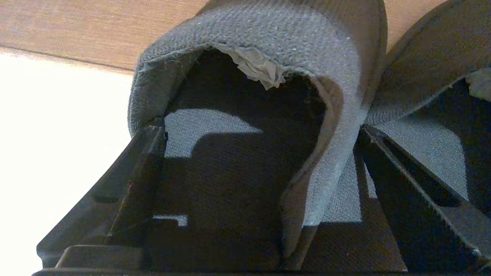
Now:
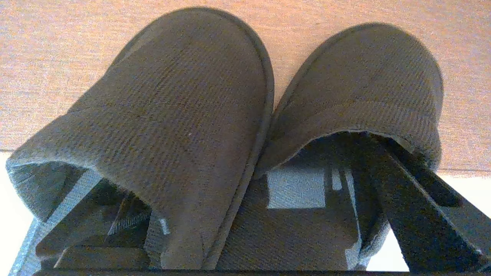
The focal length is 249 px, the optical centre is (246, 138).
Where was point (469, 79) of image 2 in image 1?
out of view
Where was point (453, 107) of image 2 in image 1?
out of view
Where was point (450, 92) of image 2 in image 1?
out of view
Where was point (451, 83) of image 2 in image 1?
out of view
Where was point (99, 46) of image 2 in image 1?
out of view
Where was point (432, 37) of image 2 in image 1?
out of view
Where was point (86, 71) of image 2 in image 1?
out of view
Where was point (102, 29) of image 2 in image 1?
out of view
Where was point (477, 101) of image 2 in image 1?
out of view
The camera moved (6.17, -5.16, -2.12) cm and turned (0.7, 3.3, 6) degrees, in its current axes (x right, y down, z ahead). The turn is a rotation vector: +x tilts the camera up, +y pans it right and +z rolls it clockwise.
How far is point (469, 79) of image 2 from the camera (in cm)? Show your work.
In image 1: out of view, so can't triangulate
Depth by eye ≈ 23.2 cm
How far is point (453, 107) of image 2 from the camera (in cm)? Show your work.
In image 1: out of view, so can't triangulate
Depth by eye ≈ 22.0 cm
